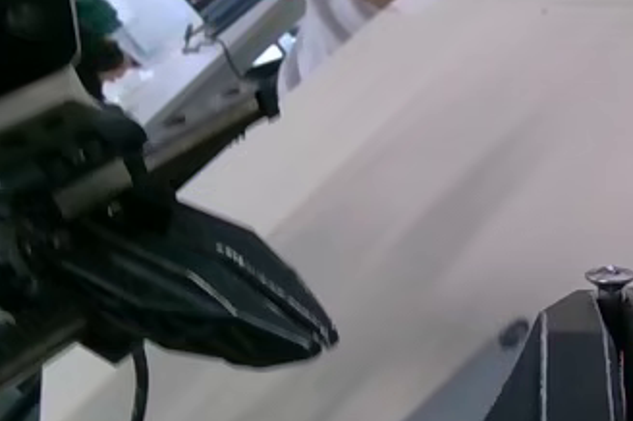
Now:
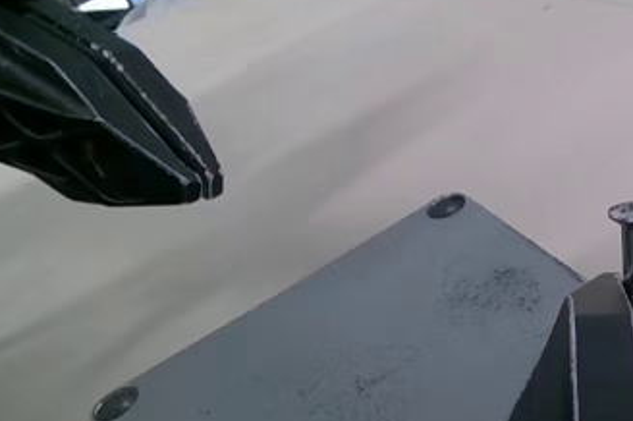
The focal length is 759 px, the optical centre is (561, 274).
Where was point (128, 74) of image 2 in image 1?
[248, 264]
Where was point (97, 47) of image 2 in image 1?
[221, 247]
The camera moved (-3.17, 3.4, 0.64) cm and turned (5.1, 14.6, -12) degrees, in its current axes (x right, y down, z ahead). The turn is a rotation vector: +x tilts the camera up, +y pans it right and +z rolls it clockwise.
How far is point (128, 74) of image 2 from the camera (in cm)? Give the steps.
Same point in image 1: (248, 264)
Lens distortion: too large to triangulate
Depth by eye ≈ 15.3 cm
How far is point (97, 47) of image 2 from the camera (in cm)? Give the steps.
Same point in image 1: (221, 247)
Lens distortion: too large to triangulate
Depth by eye ≈ 15.4 cm
